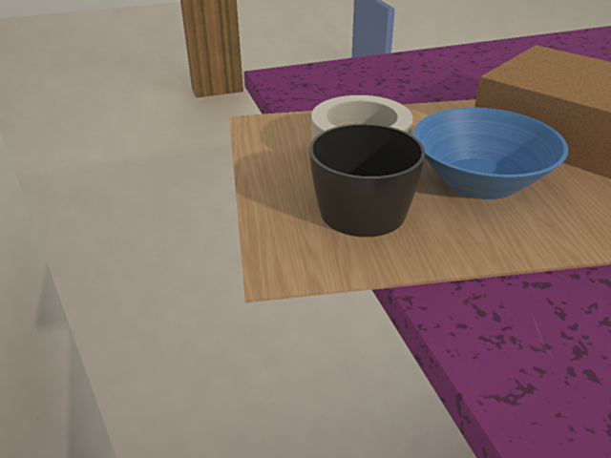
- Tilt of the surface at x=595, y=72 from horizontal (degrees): 0
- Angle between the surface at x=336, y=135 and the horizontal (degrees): 86
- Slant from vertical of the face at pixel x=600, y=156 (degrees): 0
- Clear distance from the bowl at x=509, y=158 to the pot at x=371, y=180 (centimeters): 1.5
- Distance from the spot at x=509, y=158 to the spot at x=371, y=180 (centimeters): 21.5
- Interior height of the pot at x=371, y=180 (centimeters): 6.1
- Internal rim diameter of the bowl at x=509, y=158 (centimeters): 13.9
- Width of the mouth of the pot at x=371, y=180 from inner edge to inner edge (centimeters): 9.6
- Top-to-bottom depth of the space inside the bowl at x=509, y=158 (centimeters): 4.3
